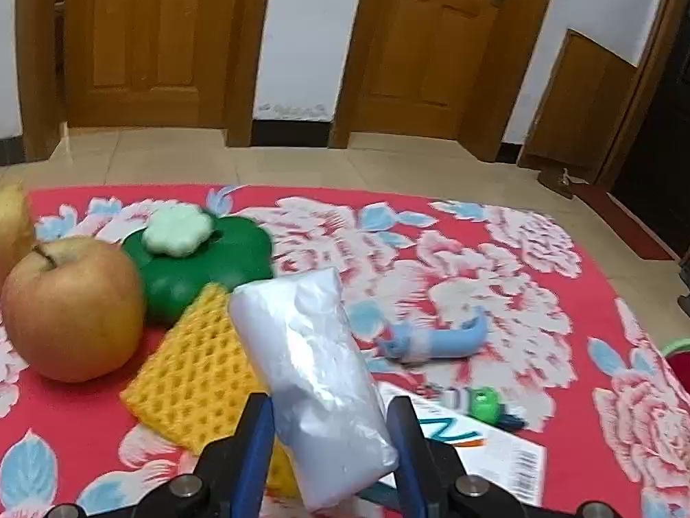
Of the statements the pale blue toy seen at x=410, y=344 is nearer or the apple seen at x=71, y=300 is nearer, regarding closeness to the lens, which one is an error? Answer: the pale blue toy is nearer
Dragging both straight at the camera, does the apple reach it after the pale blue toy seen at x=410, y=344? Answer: no
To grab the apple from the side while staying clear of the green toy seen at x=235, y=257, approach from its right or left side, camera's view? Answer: left
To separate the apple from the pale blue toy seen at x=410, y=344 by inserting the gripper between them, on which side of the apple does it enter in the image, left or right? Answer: right
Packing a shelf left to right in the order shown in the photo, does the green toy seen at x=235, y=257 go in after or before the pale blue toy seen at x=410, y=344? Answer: before
